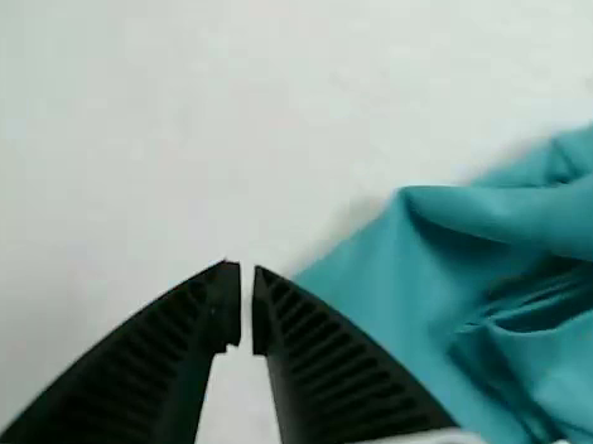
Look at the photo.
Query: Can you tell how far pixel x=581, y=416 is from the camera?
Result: Looks like 227 millimetres.
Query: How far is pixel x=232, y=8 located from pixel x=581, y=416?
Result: Just about 234 millimetres.
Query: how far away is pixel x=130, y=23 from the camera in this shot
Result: Somewhere near 282 millimetres.
